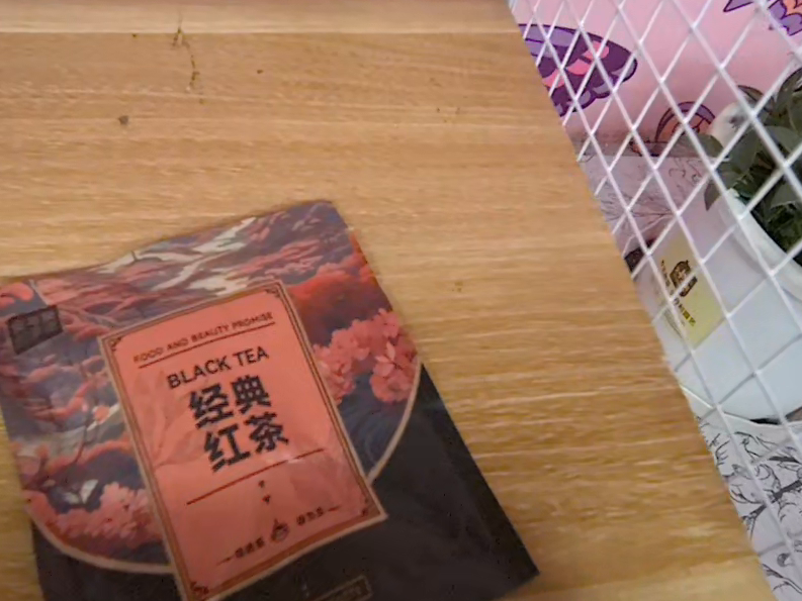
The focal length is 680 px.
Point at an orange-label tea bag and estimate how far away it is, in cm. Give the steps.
Location: (255, 475)
Edges: (201, 305), (286, 563)
Apparent span = √((286 - 201)² + (563 - 305)²) = 272 px
Actual span ≈ 5.1 cm
Depth = focal length · actual span / apparent span = 680 · 5.1 / 272 = 12.7 cm
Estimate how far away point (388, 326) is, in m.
0.143
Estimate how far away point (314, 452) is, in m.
0.125
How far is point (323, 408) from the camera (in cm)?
13.0
